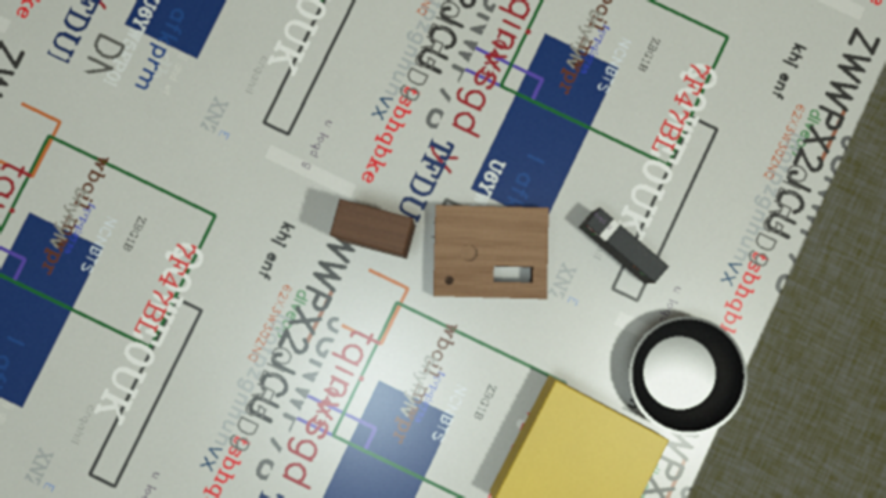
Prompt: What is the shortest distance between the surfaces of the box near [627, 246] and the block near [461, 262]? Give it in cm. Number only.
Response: 2.4

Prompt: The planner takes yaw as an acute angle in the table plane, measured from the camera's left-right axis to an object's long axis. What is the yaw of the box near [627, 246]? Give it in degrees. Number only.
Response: 41

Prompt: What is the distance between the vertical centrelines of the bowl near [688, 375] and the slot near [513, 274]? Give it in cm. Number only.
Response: 13.7

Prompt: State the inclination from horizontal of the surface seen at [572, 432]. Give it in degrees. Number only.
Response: 0

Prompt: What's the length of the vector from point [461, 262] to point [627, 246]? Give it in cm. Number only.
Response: 11.3

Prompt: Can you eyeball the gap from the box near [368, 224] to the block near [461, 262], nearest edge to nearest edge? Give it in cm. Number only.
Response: 1.4

